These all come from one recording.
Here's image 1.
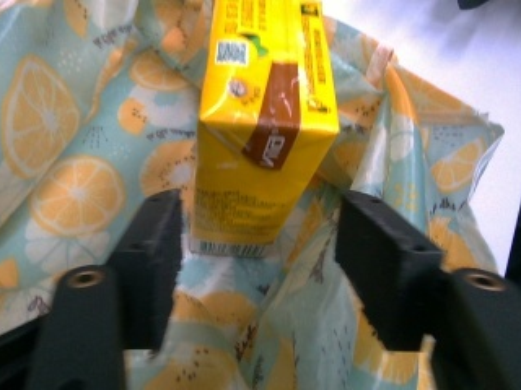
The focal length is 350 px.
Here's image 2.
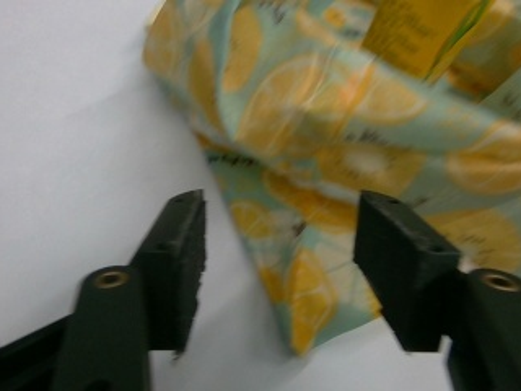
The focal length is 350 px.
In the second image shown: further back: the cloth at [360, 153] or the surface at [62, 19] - The surface at [62, 19].
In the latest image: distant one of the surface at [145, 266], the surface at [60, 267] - The surface at [60, 267].
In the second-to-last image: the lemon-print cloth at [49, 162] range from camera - 145 mm.
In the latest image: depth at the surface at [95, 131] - 198 mm.
